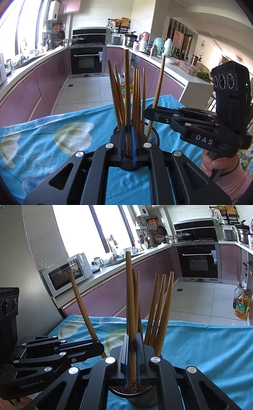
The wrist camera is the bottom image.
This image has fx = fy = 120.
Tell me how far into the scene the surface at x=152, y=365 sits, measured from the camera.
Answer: Approx. 7.4 centimeters.
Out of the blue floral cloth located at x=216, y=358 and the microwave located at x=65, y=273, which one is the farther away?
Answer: The microwave.
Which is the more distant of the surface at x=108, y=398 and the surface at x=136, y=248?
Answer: The surface at x=136, y=248.
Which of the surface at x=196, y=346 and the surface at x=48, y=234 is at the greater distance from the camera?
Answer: The surface at x=48, y=234.
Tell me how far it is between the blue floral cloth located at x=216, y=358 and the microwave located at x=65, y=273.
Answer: Approx. 107.0 centimeters.
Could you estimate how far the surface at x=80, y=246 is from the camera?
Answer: Approx. 139.6 centimeters.
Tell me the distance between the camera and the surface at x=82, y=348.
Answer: Approx. 12.2 centimeters.
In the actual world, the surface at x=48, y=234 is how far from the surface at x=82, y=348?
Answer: Approx. 148.5 centimeters.
